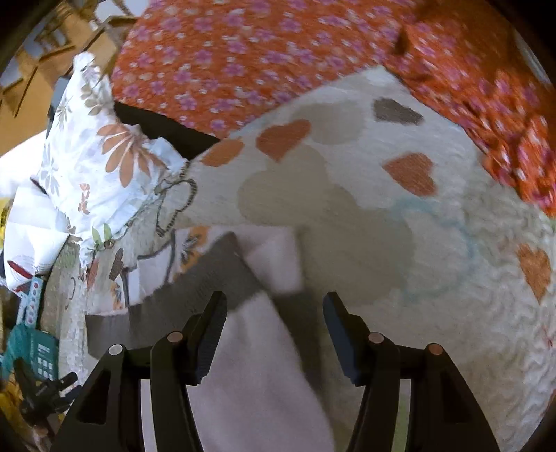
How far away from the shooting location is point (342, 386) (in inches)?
4.92

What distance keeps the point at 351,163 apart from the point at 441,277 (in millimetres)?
149

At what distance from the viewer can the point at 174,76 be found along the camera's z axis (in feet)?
0.920

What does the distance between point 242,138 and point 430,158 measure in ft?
0.957

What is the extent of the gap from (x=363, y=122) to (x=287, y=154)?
0.369 ft

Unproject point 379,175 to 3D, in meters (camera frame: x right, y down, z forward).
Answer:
(0.109, -0.065, 0.195)

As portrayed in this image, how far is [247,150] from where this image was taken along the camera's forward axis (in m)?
0.305

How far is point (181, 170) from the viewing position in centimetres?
36.6

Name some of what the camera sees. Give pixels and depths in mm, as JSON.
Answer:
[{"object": "orange flowered cloth", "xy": [243, 63], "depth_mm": 287}, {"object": "pillow", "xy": [104, 156], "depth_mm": 294}, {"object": "bedspread", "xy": [434, 278], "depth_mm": 133}]

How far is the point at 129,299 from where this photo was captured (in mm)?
268

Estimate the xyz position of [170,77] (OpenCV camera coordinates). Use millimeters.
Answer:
(-197, -303, 280)

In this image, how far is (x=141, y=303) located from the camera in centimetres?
23.8

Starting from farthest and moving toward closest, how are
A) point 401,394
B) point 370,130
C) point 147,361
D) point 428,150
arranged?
1. point 370,130
2. point 428,150
3. point 401,394
4. point 147,361

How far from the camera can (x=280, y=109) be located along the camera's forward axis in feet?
1.101

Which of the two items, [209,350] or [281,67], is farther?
[281,67]

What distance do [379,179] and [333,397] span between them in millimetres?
202

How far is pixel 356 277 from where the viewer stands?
16.4cm

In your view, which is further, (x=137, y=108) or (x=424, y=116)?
(x=137, y=108)
